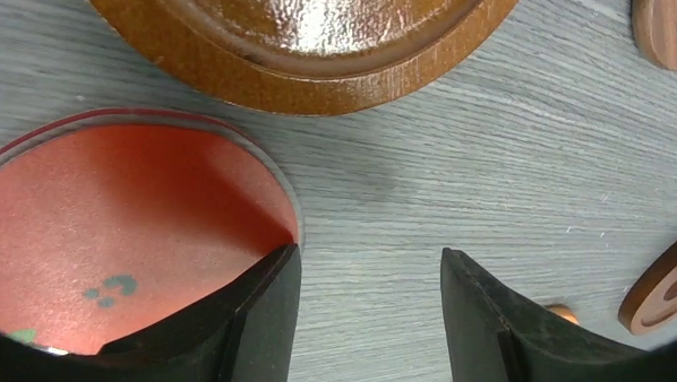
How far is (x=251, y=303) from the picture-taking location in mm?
96

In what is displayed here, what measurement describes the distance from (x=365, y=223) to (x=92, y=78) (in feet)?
0.297

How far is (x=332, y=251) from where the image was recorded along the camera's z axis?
0.164 metres

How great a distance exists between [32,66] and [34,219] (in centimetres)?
3.6

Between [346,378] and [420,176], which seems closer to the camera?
[420,176]

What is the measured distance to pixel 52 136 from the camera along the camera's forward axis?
10.5 centimetres

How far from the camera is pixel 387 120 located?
0.140m

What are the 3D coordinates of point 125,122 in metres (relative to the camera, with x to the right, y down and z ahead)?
(-0.046, -0.015, 0.109)

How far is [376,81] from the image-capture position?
0.382ft

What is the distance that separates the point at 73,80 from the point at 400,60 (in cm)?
7.0

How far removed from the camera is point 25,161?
0.105 meters

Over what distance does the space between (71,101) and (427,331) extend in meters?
0.178

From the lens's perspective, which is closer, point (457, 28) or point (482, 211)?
point (457, 28)

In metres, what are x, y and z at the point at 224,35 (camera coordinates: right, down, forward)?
(-0.022, -0.030, 0.097)

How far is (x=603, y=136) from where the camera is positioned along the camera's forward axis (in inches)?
7.50

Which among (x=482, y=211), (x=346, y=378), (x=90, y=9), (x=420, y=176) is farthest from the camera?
(x=346, y=378)

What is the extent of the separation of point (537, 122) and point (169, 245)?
12.6 cm

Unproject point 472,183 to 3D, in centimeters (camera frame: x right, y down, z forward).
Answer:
(4.9, -0.3, 17.3)

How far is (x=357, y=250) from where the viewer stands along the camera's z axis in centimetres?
16.9

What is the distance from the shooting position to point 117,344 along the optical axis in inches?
3.07

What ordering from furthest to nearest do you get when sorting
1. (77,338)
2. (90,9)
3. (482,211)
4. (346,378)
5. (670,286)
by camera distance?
1. (670,286)
2. (346,378)
3. (482,211)
4. (77,338)
5. (90,9)

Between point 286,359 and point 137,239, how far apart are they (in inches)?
1.91

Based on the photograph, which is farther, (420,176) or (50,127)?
(420,176)
